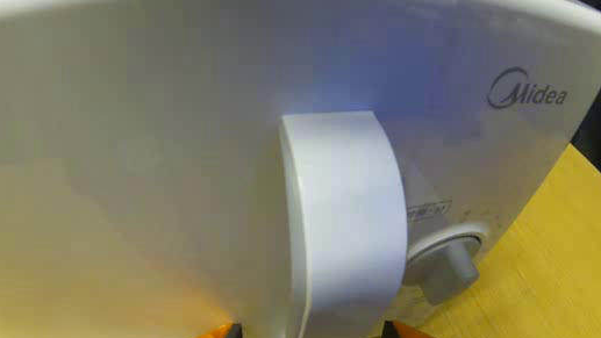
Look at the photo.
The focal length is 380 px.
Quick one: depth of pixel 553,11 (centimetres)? Roughly 6 cm.
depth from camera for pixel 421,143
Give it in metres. Estimated at 0.08 m.
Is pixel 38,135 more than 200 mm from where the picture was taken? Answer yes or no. No.
